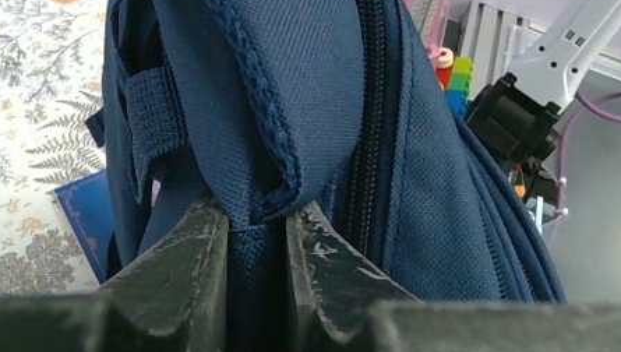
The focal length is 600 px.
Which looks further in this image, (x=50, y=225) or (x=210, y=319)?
(x=50, y=225)

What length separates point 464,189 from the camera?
153mm

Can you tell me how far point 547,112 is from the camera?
1.850ft

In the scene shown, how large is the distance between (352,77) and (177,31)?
0.040 meters

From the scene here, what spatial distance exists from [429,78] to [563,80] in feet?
1.471

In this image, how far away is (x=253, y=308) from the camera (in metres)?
0.110

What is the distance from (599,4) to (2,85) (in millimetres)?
611

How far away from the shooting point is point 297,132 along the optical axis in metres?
0.116

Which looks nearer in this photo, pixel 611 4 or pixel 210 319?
pixel 210 319

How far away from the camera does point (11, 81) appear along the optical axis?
650mm

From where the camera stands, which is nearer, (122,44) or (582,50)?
(122,44)

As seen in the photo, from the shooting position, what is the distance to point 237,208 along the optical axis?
0.116 m

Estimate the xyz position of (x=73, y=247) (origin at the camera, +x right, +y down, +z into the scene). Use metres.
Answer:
(-0.226, 0.068, 0.564)

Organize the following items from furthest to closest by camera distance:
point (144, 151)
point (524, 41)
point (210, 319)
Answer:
point (524, 41) > point (144, 151) > point (210, 319)

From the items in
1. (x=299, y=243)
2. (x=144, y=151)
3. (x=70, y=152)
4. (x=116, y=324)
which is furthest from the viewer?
(x=70, y=152)

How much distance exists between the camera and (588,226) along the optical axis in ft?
2.327

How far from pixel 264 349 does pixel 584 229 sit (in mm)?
675

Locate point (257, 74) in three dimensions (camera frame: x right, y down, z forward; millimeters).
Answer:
(-11, -20, 116)

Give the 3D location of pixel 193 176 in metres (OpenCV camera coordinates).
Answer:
(-0.027, 0.000, 0.135)

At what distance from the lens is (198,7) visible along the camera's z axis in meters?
0.130

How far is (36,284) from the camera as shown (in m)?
0.538

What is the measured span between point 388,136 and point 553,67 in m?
0.467

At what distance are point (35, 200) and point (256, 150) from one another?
0.532 metres
